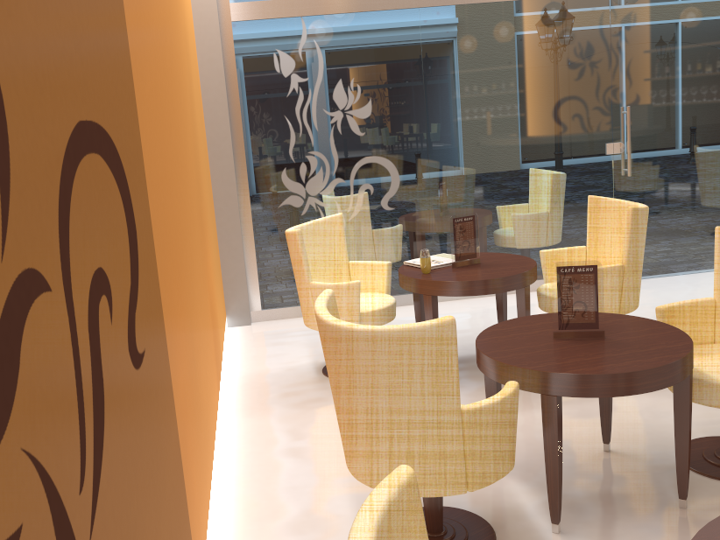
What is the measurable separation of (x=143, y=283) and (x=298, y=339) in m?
4.02

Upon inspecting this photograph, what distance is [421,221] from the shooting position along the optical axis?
22.0 ft

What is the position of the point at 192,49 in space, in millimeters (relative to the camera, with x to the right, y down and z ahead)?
(-1209, -1591, 5529)

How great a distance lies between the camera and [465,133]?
21.7 feet

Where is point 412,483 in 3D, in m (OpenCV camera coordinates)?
(0.10, 0.41, 1.50)

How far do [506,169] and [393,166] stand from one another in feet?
3.25

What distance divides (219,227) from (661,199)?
3.90 meters

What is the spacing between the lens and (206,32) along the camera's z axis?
239 inches

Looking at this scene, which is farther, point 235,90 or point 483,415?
point 235,90

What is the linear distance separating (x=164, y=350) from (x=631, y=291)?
3.32 m

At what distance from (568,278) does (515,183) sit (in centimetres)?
360

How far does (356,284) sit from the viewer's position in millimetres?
4792

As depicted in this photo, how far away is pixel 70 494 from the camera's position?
3.77 feet

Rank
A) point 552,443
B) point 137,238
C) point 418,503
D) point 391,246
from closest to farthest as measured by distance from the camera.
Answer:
point 418,503 < point 137,238 < point 552,443 < point 391,246

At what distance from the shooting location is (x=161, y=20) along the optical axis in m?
3.38

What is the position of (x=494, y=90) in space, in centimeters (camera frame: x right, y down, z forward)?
(114, -152, 660)

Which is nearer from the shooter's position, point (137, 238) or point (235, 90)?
point (137, 238)

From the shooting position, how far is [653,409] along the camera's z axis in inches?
168

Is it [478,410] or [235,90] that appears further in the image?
[235,90]

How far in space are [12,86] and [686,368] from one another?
2.72 metres

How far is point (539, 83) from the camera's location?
261 inches

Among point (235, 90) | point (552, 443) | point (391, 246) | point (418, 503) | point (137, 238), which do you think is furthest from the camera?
point (391, 246)

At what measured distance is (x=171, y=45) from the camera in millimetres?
3760
